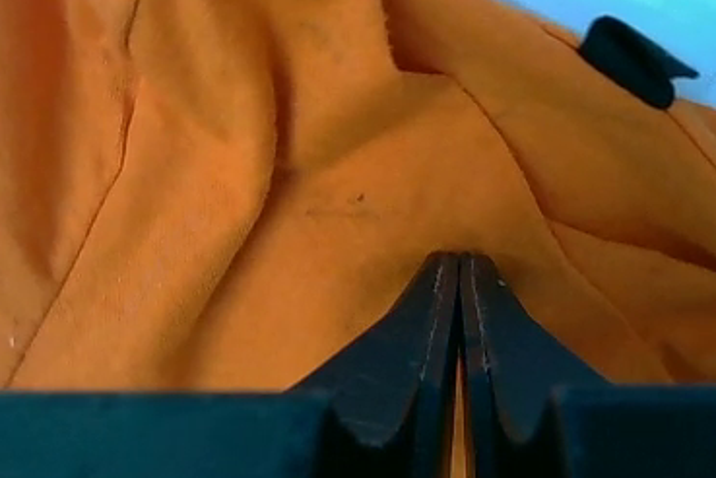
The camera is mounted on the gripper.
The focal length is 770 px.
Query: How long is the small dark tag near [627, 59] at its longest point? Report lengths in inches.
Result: It's about 0.8 in long.
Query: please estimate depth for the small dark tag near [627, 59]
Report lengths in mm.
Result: Estimated at 133 mm.
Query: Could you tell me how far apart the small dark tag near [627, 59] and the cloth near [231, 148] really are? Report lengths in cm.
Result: It comes to 7.0 cm.
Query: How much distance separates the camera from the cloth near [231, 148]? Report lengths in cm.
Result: Its depth is about 13.2 cm.
